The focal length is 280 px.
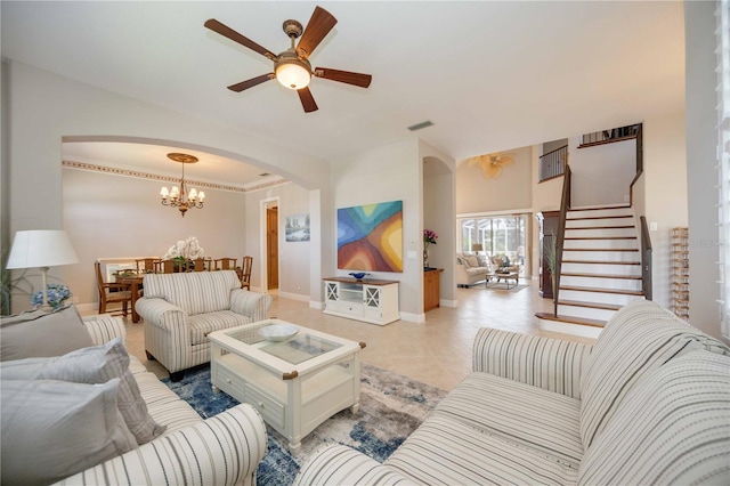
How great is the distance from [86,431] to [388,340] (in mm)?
3066

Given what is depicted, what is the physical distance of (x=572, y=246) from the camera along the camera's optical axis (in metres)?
4.96

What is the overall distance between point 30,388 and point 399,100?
11.0ft

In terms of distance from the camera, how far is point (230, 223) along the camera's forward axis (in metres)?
7.14

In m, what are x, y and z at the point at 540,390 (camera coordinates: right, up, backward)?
(0.89, -0.75, -1.42)

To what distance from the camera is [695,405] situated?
562mm

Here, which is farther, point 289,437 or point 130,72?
point 130,72

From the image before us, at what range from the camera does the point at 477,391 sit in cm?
140

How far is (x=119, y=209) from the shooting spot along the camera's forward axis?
5492 millimetres

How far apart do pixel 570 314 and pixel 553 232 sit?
294 centimetres

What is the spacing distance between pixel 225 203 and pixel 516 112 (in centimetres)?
647

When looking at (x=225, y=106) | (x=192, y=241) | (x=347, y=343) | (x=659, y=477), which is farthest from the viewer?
(x=192, y=241)

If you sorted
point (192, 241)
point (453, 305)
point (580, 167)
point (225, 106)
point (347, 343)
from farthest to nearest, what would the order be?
point (580, 167) → point (453, 305) → point (192, 241) → point (225, 106) → point (347, 343)

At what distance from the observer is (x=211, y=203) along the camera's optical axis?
6.80 metres

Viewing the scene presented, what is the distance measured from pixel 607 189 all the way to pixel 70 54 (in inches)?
347

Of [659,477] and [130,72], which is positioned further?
[130,72]

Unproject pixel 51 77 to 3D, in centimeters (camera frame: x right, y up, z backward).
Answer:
(-291, 154, -262)

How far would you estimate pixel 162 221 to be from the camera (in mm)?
6020

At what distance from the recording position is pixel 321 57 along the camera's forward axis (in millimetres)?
2436

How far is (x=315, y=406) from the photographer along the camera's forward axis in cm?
172

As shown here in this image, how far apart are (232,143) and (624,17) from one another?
13.5ft

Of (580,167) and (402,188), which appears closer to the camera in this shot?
(402,188)

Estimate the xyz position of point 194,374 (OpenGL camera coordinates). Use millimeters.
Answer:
(-1560, -1205, -2578)
